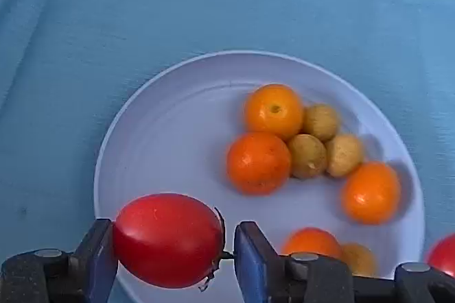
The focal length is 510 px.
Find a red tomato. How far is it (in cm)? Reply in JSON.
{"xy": [167, 239], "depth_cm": 12.7}
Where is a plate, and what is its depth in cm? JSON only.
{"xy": [125, 173], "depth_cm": 29.1}
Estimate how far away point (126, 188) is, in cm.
28.7
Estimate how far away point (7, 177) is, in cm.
29.7
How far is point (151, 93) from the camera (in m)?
0.310
